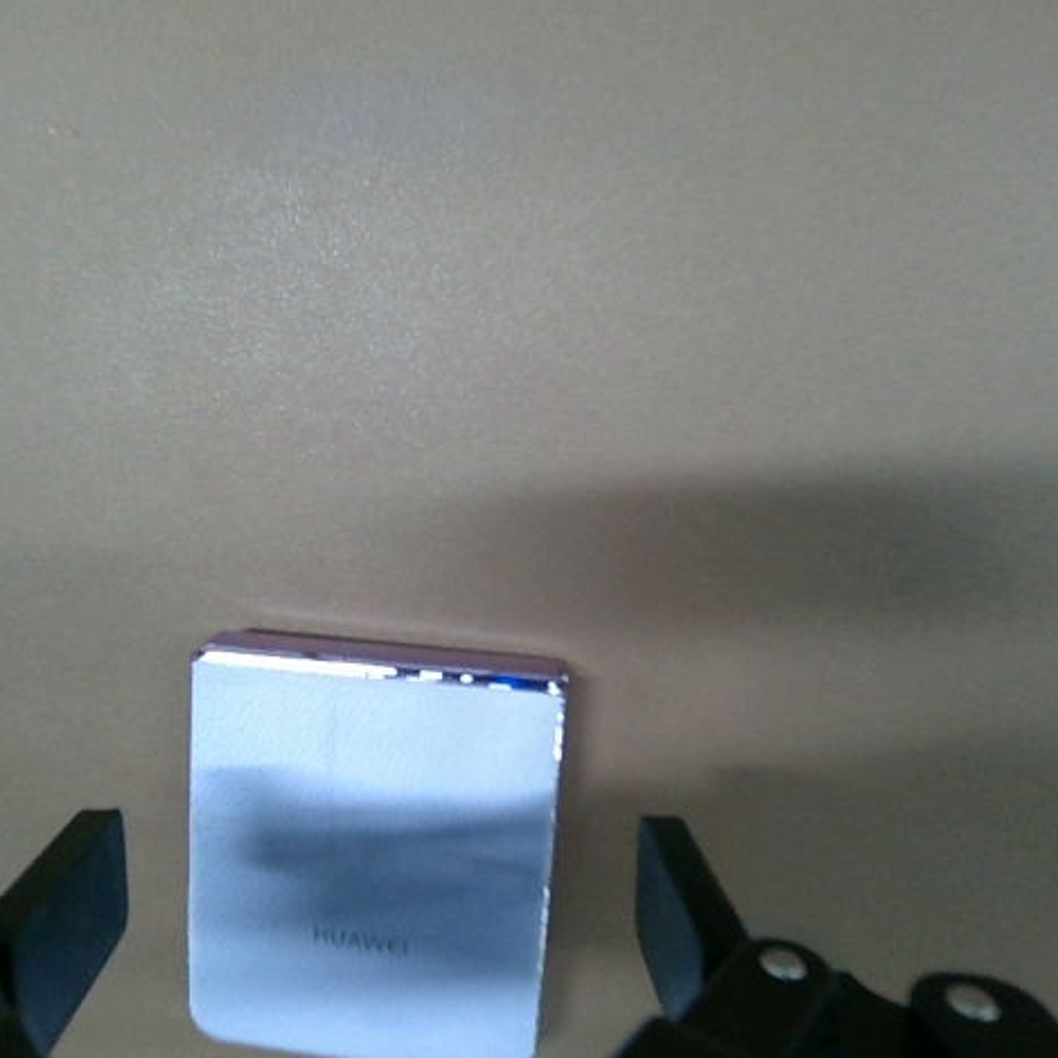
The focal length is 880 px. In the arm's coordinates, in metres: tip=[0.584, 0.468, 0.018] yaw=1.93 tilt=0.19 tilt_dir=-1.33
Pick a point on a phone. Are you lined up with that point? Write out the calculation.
Phone: pixel (375, 781)
Spot straight below the gripper: (396, 827)
Error right in the picture ≈ -0.003 m
Error up in the picture ≈ 0.009 m
Picture right, in the arm's axes = (cos(yaw), sin(yaw)) = (cos(1.93), sin(1.93)) = (-0.352, 0.936)
Picture up, in the arm's axes = (-sin(yaw), cos(yaw)) = (-0.936, -0.352)
Move = error right × picture right + error up × picture up = -0.003 × (-0.352, 0.936) + 0.009 × (-0.936, -0.352) = (-0.007, -0.006) m
Goal = tip + move = (0.584, 0.468) + (-0.007, -0.006) = (0.577, 0.462) m
Length of the move = √((-0.007)² + (-0.006)²) = 0.009 m
Lined up (within 0.02 m)? 0.009 < 0.02, so yes
